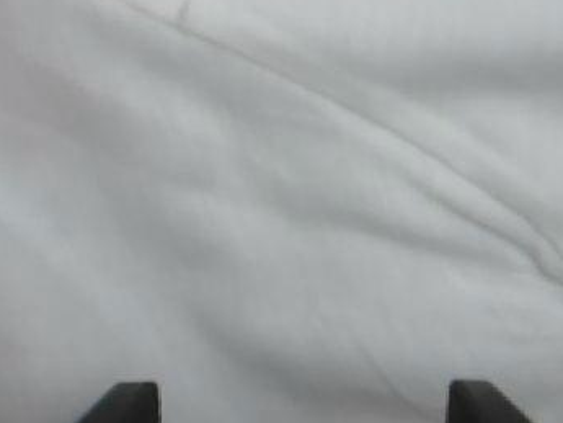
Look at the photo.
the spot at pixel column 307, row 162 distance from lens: 5.9 inches.
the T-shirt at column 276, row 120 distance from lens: 5.9 inches.
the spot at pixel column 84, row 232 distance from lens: 5.9 inches.
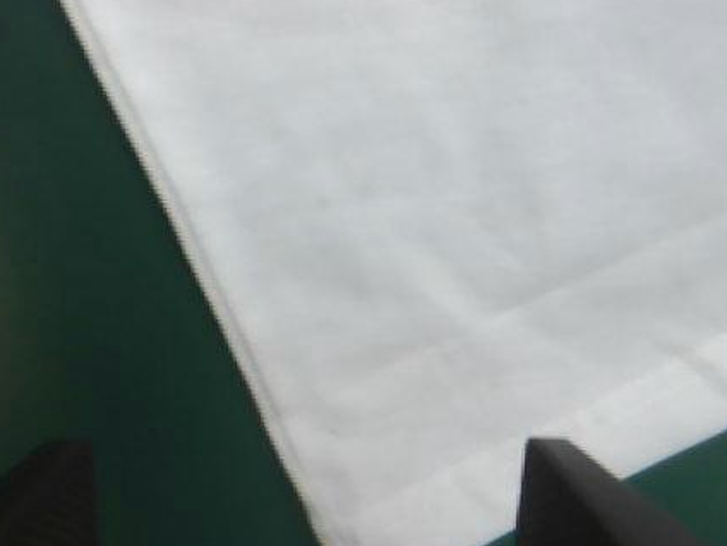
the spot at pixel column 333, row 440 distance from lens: 8.2 inches.
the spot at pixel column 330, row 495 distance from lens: 8.2 inches.
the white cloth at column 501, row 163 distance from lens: 7.9 inches.
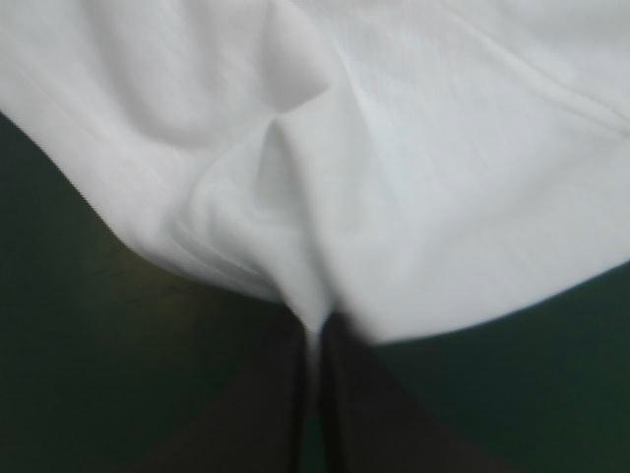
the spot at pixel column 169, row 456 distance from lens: 2.4 inches.
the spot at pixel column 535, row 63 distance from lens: 6.2 inches.
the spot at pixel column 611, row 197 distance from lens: 6.1 inches.
